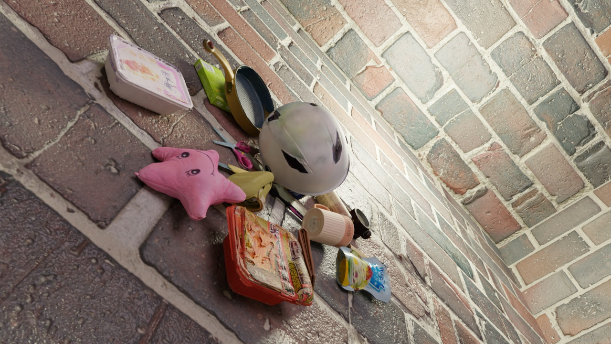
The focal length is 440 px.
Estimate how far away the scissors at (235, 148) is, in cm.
105.1
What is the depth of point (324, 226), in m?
1.038
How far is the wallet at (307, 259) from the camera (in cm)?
88.6
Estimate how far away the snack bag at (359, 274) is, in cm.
109.4
